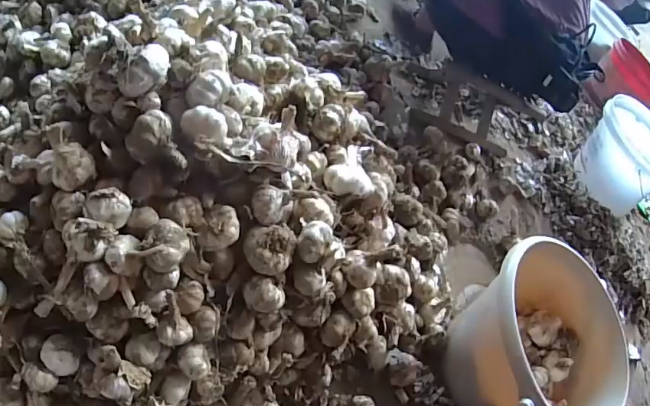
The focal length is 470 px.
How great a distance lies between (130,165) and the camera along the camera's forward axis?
1.671ft

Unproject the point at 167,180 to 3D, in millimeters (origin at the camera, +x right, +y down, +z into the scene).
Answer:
(-176, -29, 517)

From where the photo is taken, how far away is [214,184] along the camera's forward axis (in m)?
0.56

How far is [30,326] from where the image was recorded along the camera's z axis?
0.50m

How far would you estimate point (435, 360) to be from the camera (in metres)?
0.80

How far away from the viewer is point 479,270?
98.0cm

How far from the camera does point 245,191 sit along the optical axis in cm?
56.9

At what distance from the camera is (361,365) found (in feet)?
2.50

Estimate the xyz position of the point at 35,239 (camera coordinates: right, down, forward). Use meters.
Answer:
(-0.335, 0.033, 0.476)

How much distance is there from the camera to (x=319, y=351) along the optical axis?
2.235 ft

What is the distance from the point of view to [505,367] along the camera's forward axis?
0.61m

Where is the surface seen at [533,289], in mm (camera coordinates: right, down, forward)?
(407, 140, 831)
